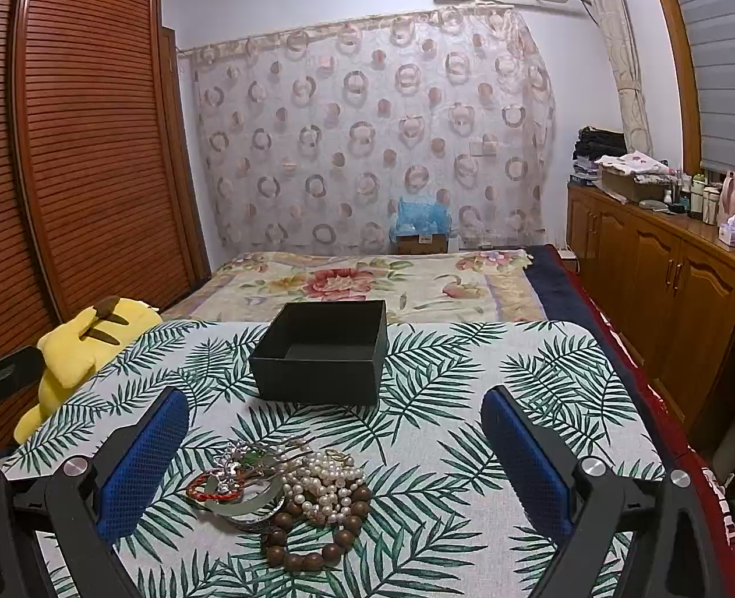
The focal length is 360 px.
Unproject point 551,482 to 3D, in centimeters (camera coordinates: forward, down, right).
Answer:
(6.8, 4.2, 4.4)

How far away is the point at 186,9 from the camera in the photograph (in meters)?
1.68

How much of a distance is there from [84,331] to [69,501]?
0.83m

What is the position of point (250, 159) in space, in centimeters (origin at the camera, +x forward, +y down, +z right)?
(213.5, -91.3, -75.1)

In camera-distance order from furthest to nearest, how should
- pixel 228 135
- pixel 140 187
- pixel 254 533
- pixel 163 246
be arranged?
1. pixel 228 135
2. pixel 163 246
3. pixel 140 187
4. pixel 254 533

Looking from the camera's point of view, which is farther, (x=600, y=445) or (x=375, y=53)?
(x=375, y=53)

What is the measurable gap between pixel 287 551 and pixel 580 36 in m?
2.69

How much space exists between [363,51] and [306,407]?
7.071 ft

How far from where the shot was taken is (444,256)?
1504mm

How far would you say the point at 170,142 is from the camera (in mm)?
1232

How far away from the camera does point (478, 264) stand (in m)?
1.40

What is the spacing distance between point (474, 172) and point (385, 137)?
1.902 feet

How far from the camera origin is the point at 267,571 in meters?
0.19

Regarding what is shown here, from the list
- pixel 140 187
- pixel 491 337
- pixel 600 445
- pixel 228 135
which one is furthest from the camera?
pixel 228 135

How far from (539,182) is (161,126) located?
2.08 metres

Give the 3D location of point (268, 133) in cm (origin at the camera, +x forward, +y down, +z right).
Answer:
(205.4, -105.2, -61.3)

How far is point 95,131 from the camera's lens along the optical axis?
0.82 metres

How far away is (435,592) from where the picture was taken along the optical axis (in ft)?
0.56

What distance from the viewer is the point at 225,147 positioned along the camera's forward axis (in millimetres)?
2107

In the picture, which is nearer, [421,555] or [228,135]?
[421,555]

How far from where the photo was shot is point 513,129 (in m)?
1.86

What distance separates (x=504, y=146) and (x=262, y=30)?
1702mm

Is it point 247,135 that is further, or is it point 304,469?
point 247,135
